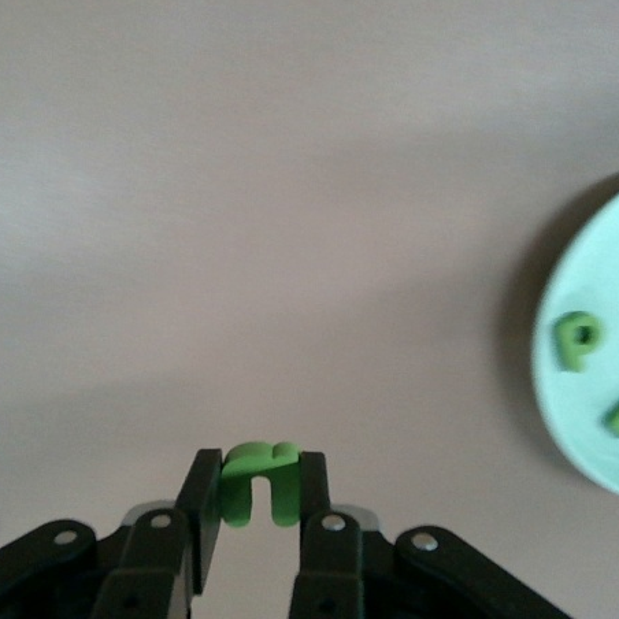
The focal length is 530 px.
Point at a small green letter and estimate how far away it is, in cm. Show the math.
Location: (577, 330)
Endpoints: (560, 360), (590, 314)
Span in pixels = √((590 - 560)² + (360 - 314)²) = 55 px
True span ≈ 3.0 cm
Distance from the camera = focal length × true span / span in pixels = 530 × 3.0 / 55 = 28.9 cm
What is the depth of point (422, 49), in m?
0.270
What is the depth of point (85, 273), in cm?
28.7
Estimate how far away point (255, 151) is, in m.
0.277
